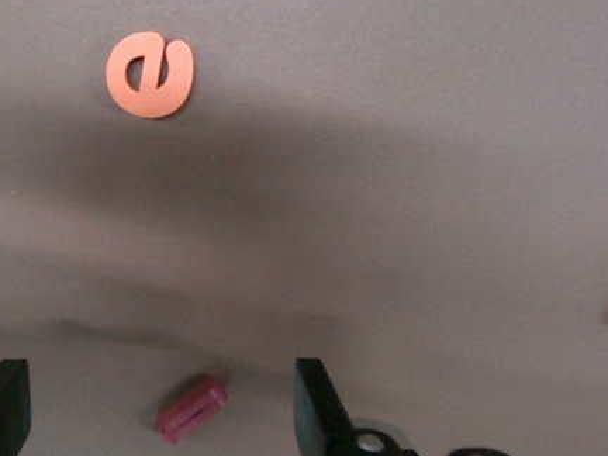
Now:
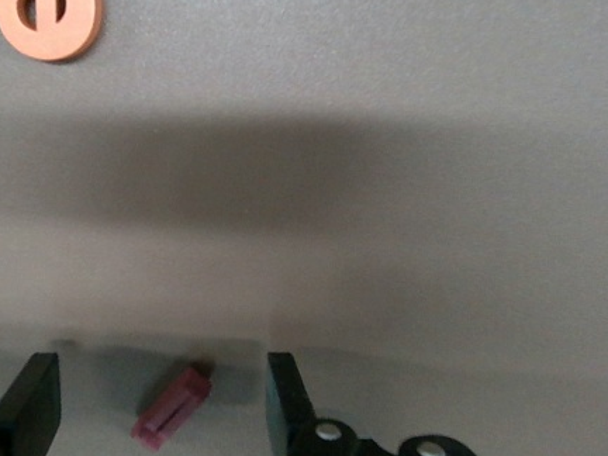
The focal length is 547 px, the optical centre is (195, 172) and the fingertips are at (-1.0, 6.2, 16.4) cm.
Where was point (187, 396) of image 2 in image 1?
[208, 402]
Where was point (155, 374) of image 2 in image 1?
[177, 380]
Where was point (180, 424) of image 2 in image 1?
[200, 423]
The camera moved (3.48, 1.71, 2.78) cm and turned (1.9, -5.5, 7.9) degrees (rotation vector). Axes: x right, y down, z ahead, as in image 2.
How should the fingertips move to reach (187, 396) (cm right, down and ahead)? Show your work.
In image 1: (208, 402)
Lens distortion: small
With the camera's turn undone = (208, 402) rotated by (-1.9, 5.5, -7.9) degrees = (295, 418)
Shift in x = 295 - 187 = 108 px
Pixels from centre = 295 - 195 = 100 px
Depth = (focal length * move right - pixels from centre * move ahead) / shift = (547 * 3.48 - 100 * 2.78) / 108 = (1903.56 - 278) / 108 = 1625.56 / 108 = 15.1 cm
Right of the camera = (x - centre x) * depth / focal length = (187 - 195) * 15.1 / 547 = -0.2 cm
Down from the camera = (y - centre y) * depth / focal length = (396 - 172) * 15.1 / 547 = 6.2 cm
Offset = (right, down, depth) - fingertips = (-0.2, 6.2, 15.1) - (-1.0, 6.2, 16.4) = (0.8, 0.0, -1.3) cm
Between the fingers? yes
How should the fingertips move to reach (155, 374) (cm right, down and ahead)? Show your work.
In image 1: (177, 380)
Lens distortion: small
With the camera's turn undone = (177, 380) rotated by (-1.9, 5.5, -7.9) degrees = (260, 399)
Shift in x = 260 - 155 = 105 px
Pixels from centre = 260 - 195 = 65 px
Depth = (focal length * move right - pixels from centre * move ahead) / shift = (547 * 3.48 - 65 * 2.78) / 105 = (1903.56 - 180.7) / 105 = 1722.86 / 105 = 16.4 cm
Right of the camera = (x - centre x) * depth / focal length = (155 - 195) * 16.4 / 547 = -1.2 cm
Down from the camera = (y - centre y) * depth / focal length = (374 - 172) * 16.4 / 547 = 6.1 cm
Offset = (right, down, depth) - fingertips = (-1.2, 6.1, 16.4) - (-1.0, 6.2, 16.4) = (-0.2, -0.1, 0.0) cm
Between the fingers? yes
